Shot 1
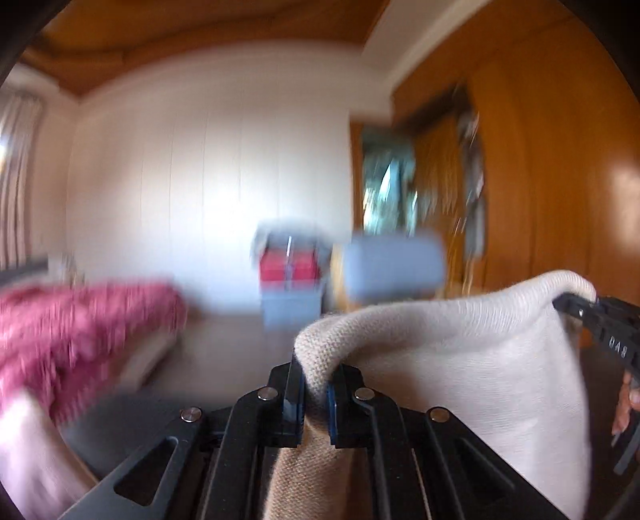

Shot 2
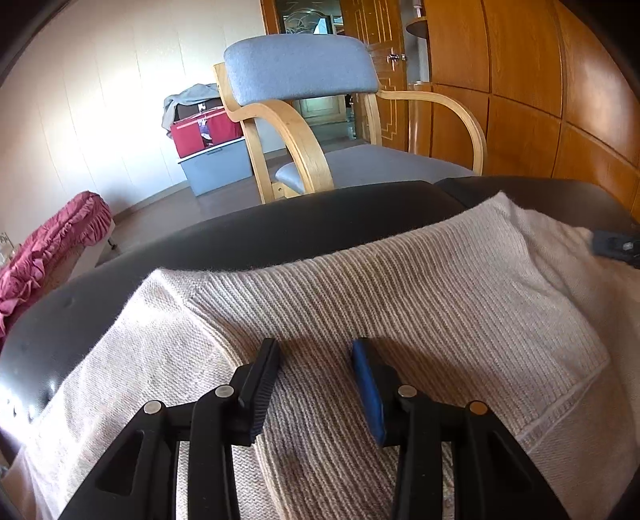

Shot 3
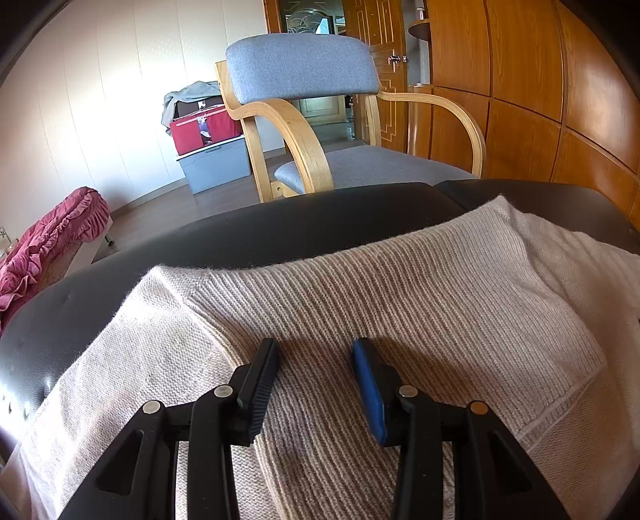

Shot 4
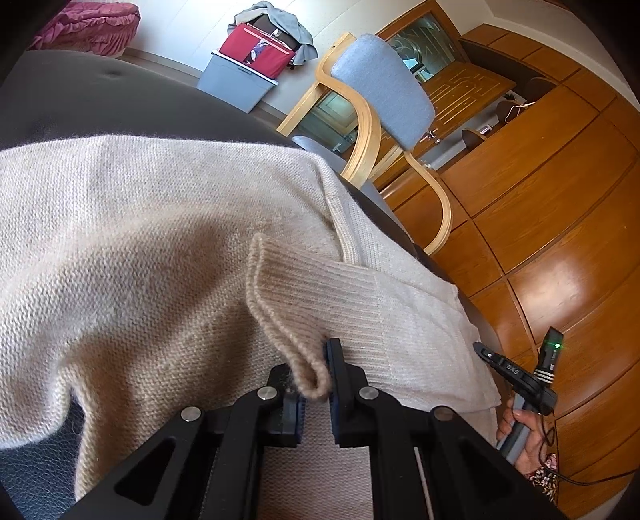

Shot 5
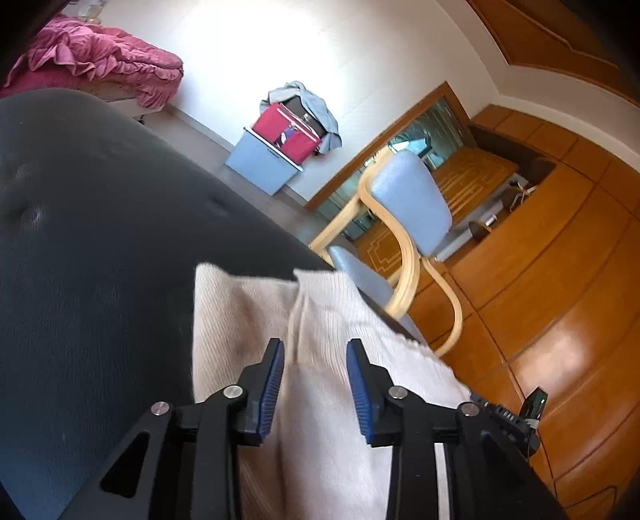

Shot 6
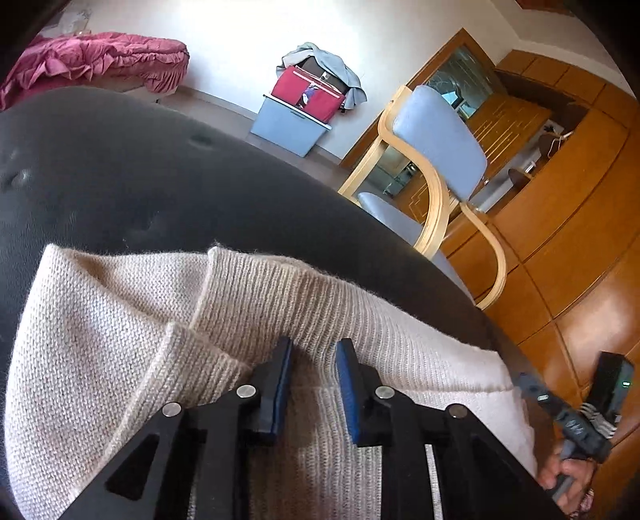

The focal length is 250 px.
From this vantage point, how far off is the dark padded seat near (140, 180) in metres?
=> The camera is separated from the dark padded seat near (140, 180) by 0.13 m.
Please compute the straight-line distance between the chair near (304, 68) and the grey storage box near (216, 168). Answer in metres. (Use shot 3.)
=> The 3D distance between the chair near (304, 68) and the grey storage box near (216, 168) comes to 1.43 m.
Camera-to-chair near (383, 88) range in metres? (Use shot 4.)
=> Looking through the camera, the chair near (383, 88) is about 0.55 m away.
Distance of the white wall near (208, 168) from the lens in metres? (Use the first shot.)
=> The estimated depth of the white wall near (208, 168) from the camera is 2.19 m.
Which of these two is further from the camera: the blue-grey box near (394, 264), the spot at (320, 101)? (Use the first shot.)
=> Of the pair the blue-grey box near (394, 264) and the spot at (320, 101), the one farther out is the spot at (320, 101).
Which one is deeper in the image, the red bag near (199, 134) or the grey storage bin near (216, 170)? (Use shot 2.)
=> Given the grey storage bin near (216, 170) and the red bag near (199, 134), the farther one from the lens is the grey storage bin.
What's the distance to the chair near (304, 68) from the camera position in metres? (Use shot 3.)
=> Seen from the camera, the chair near (304, 68) lies at a depth of 0.50 m.
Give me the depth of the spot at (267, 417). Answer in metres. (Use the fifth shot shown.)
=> The camera is separated from the spot at (267, 417) by 0.08 m.
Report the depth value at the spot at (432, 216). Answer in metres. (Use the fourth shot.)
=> The camera sees the spot at (432, 216) at a depth of 1.32 m.
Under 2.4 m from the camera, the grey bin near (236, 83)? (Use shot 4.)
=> Yes
